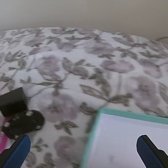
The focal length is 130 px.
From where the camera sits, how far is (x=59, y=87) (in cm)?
24.4

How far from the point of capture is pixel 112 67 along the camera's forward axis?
0.266 m

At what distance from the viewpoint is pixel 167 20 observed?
29.9 cm

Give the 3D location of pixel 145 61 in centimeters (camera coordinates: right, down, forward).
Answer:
(14.1, -5.5, 27.4)

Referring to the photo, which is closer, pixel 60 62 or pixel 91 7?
pixel 60 62

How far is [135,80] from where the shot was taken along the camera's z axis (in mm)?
235

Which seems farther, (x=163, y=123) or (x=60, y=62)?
(x=60, y=62)

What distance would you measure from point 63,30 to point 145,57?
0.262m

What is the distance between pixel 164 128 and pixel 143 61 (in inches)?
6.28

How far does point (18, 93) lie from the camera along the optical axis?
206 millimetres

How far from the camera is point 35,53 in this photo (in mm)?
329

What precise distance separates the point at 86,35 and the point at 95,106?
0.768 feet

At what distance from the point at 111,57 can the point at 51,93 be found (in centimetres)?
15.6

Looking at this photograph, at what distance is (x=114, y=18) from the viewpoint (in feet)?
1.187

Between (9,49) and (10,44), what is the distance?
42mm

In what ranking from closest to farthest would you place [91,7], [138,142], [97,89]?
[138,142], [97,89], [91,7]

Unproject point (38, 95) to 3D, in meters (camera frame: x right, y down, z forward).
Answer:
(-0.084, 0.021, 0.231)

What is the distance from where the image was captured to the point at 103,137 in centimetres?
17.5

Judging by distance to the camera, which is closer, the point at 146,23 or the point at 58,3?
the point at 146,23

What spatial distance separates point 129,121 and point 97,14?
0.334 m

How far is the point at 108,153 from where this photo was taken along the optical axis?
0.159m

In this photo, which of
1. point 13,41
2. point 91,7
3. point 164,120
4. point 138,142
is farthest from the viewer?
point 13,41

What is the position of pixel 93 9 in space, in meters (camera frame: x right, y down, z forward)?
(0.031, -0.235, 0.360)
